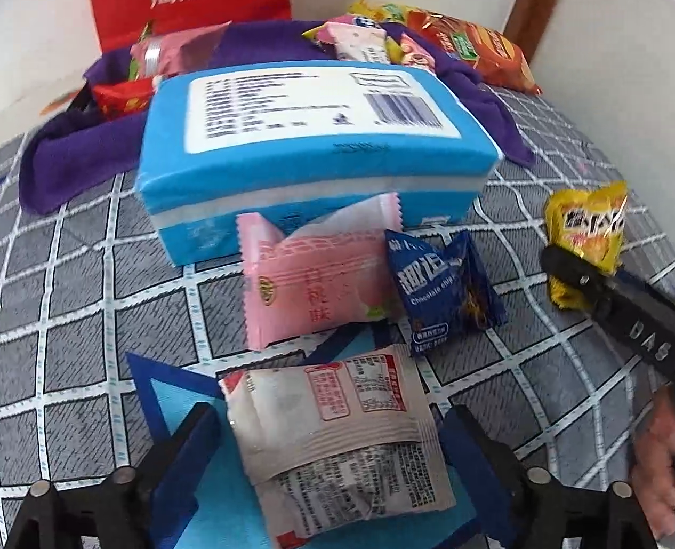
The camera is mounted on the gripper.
Distance from camera to the blue tissue pack near 305,130: does it exceed 5 cm? Write 1 for yes and 0 for no.
=> 1
Checking: how far is the point at 215,548 from my camera right now? Answer in a sentence.
=> Its depth is about 7.6 cm.
Locate a white snack packet and estimate the distance from the camera (centimetres).
=> 337,440, 9.0 cm
is the camera less than 10 cm away from the point at 543,484
Write 1 for yes and 0 for no.
=> 1
Can you see the pink packet? Write 1 for yes and 0 for no.
=> 1
